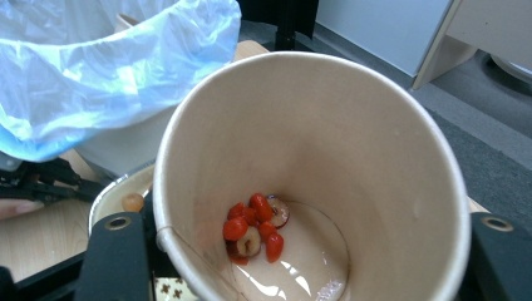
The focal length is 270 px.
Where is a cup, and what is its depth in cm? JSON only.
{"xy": [351, 126], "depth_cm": 10.9}
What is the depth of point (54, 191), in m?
0.324
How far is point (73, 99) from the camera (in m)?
0.207
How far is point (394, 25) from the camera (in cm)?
141.4
